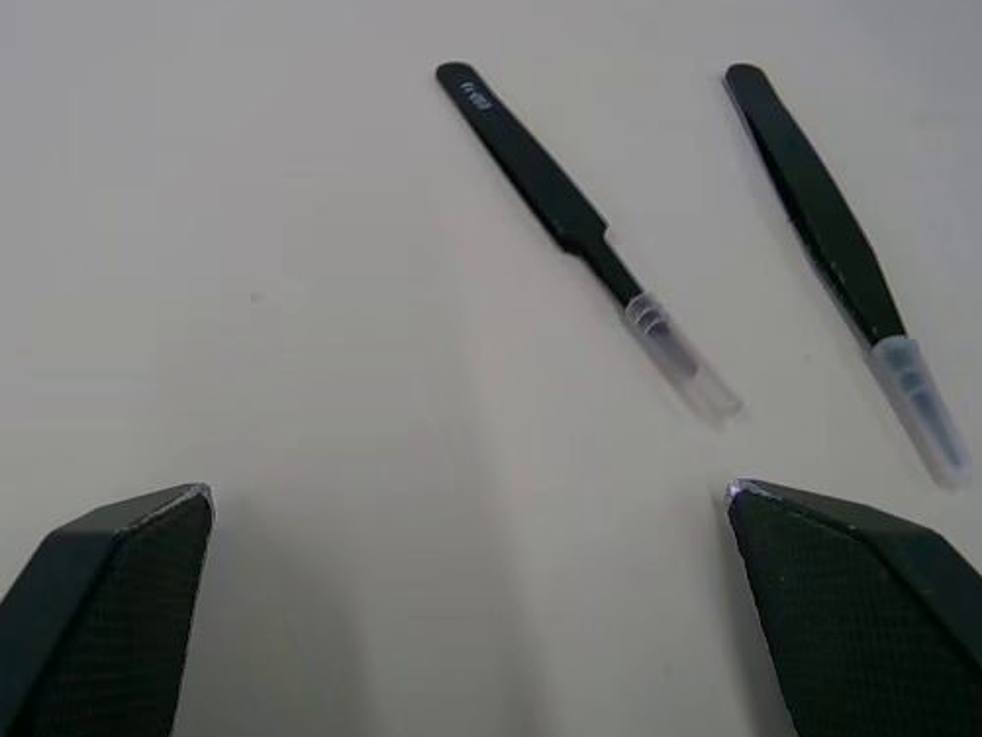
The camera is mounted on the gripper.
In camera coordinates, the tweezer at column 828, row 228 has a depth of 6 inches.
